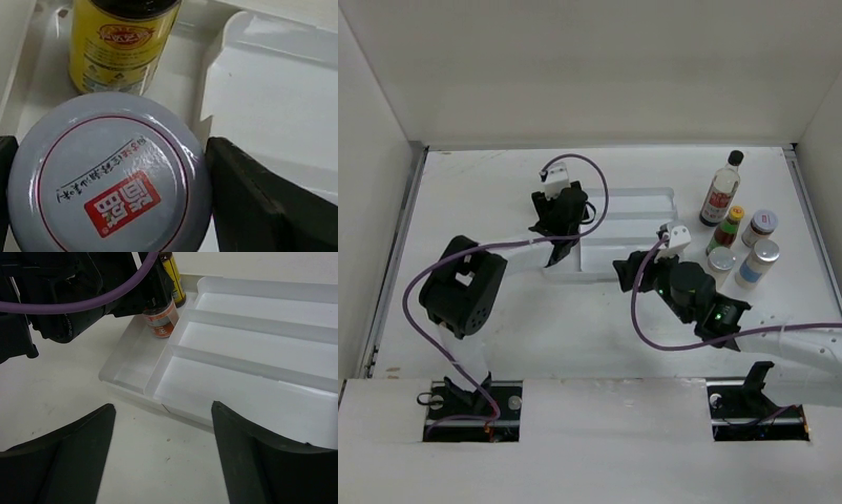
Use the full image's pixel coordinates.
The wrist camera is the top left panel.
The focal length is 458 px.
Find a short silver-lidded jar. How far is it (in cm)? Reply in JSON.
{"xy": [109, 182], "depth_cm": 13.1}
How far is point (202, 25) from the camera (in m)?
0.243
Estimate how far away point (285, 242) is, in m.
0.075
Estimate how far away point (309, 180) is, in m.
0.240
